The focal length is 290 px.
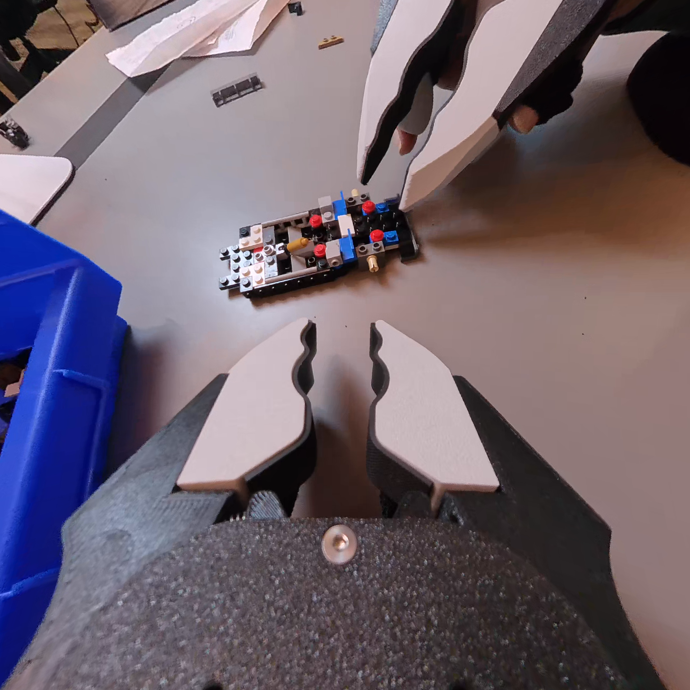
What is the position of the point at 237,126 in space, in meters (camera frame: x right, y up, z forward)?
(-0.096, 0.196, 0.259)

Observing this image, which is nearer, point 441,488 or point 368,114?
point 441,488

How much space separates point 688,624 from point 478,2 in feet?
0.878

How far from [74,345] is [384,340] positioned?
0.468 feet

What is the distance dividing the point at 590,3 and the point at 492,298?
0.367 ft

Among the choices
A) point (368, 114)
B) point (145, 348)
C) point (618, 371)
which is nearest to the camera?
point (618, 371)

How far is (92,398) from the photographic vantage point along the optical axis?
0.137 m

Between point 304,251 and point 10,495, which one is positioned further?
point 304,251

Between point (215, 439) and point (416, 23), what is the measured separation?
0.644 feet

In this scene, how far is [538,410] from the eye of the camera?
5.22 inches

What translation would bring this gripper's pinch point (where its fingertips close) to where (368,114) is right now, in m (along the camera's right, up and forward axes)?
(0.014, 0.115, 0.013)

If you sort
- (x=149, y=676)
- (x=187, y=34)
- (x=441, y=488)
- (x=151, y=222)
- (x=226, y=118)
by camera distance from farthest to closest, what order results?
(x=187, y=34), (x=226, y=118), (x=151, y=222), (x=441, y=488), (x=149, y=676)

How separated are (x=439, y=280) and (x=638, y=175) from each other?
0.134 m

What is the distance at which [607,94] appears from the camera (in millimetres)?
199

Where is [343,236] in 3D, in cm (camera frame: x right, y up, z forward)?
(-0.1, 6.4, 17.1)

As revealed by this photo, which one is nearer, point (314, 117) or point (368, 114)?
point (368, 114)

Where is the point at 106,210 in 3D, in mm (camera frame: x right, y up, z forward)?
(-200, 113, 244)

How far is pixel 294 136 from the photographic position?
240mm

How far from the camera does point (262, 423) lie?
0.247 ft

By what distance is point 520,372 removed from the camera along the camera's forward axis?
0.140 meters

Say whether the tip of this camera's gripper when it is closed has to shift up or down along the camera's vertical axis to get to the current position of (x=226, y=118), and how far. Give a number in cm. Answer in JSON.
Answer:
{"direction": "up", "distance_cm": 20.0}

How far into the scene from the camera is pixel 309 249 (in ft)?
0.580

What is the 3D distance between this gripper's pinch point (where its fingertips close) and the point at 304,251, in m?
0.063

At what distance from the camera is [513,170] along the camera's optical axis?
7.41 inches

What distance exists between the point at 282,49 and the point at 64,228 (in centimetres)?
27.4

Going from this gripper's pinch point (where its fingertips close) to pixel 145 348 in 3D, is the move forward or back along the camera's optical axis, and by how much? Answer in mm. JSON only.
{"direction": "forward", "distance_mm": 39}

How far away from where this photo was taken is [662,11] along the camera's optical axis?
150mm
